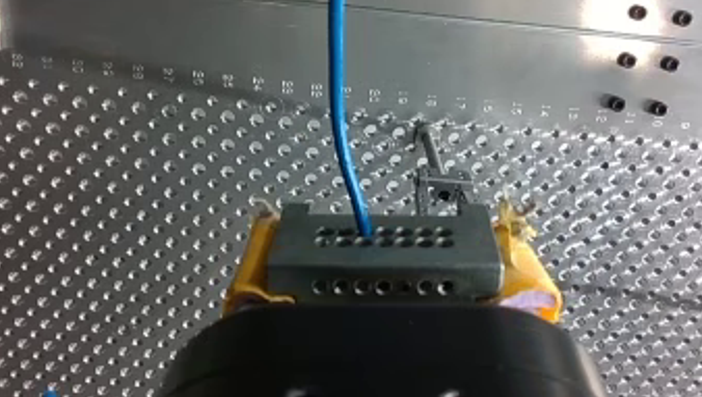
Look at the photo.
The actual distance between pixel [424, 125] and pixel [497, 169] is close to 6.6 centimetres.
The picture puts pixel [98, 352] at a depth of 51.1 centimetres.
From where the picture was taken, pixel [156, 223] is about 47.3 centimetres away.
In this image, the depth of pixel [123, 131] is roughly 44.6 centimetres.
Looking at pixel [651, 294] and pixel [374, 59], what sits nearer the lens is pixel [374, 59].
